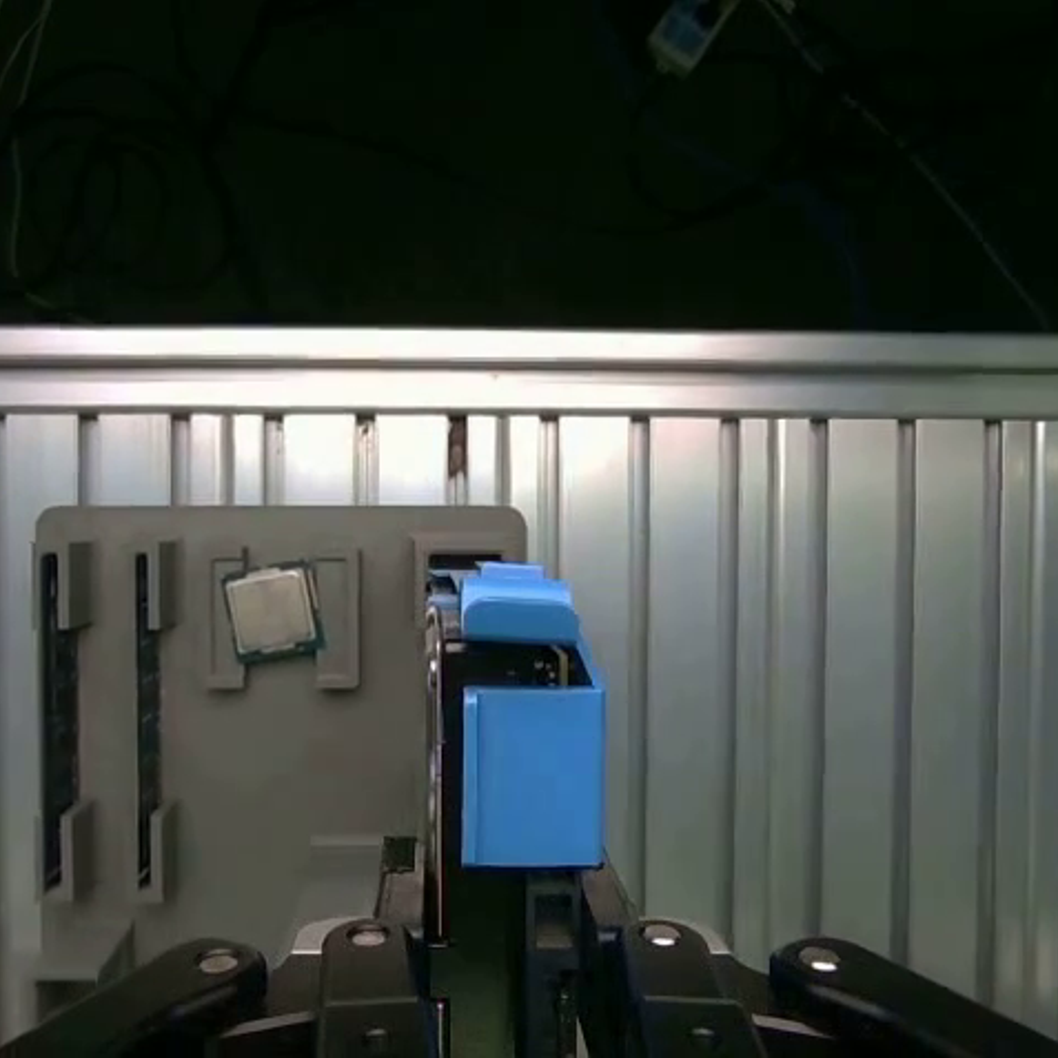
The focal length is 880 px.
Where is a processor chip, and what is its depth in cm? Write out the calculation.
Location: (276, 619)
Opposite edges: (231, 619), (316, 604)
Apparent size = √((316 - 231)² + (619 - 604)²) = 86 px
Physical size ≈ 3.6 cm
Distance = focal length × physical size / apparent size = 880 × 3.6 / 86 = 36.8 cm
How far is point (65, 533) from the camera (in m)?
0.368
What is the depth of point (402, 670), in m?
0.373
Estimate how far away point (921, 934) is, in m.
0.391
